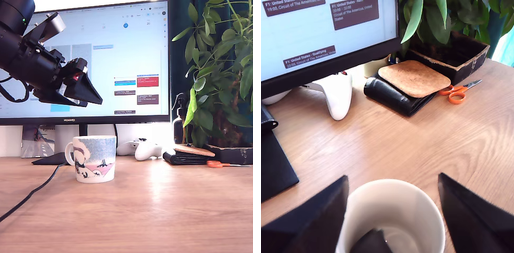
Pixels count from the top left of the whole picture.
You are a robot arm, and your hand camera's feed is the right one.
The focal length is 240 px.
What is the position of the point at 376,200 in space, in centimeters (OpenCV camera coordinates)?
(-1.1, 7.2, 23.3)

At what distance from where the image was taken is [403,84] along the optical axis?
1.399ft

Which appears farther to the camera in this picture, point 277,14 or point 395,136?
point 395,136

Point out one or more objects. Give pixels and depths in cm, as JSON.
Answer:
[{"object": "grey coffee capsule", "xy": [370, 243], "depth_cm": 24.2}]

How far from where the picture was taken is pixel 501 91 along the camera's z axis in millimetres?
483

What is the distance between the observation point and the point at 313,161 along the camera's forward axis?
0.353m

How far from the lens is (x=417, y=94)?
1.328 feet

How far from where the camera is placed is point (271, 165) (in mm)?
339

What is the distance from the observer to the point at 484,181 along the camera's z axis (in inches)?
13.04

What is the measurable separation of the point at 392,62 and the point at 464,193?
17.68 inches

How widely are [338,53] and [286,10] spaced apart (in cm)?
7.5

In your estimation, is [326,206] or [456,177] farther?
[456,177]

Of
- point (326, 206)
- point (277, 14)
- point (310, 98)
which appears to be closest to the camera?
point (326, 206)

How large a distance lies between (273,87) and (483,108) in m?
0.352

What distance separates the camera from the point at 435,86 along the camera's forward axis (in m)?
0.426

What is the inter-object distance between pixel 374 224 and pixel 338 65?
19.5 cm

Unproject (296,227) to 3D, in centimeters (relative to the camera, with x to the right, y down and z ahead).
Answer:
(-3.0, 3.4, 8.0)

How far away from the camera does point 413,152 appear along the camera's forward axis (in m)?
0.367
